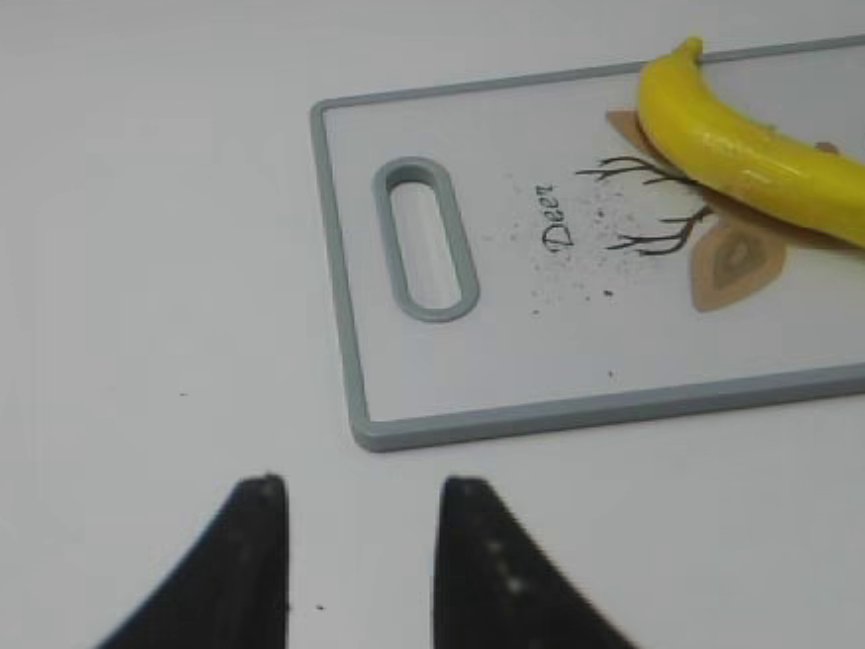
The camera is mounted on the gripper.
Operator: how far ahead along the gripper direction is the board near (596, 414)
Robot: About 264 mm.
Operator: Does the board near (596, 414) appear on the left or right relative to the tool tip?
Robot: Right.
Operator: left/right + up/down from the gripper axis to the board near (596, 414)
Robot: Right by 103 mm / down by 118 mm.
